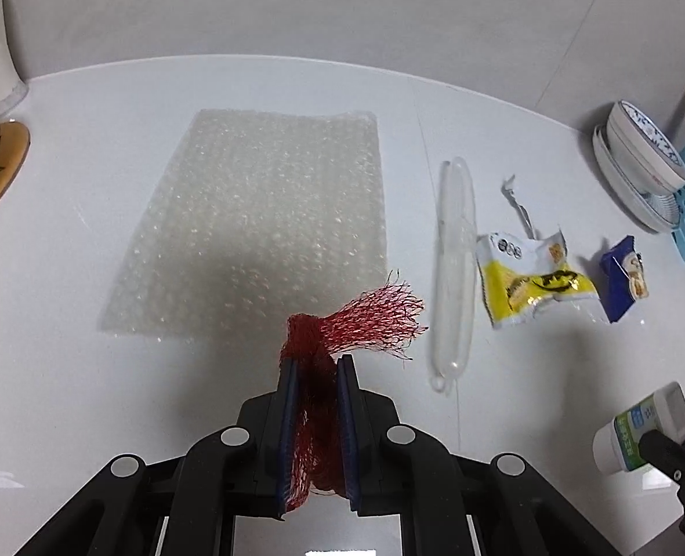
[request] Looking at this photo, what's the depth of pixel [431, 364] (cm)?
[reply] 22.4 cm
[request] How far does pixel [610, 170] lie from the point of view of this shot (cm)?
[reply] 35.0 cm
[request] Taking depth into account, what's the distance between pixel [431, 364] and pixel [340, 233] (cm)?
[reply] 11.1 cm
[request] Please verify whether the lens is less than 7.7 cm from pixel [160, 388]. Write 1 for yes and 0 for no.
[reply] 0
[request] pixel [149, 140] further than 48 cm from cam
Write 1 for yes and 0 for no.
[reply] 0
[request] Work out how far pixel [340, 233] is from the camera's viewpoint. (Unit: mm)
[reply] 257 mm
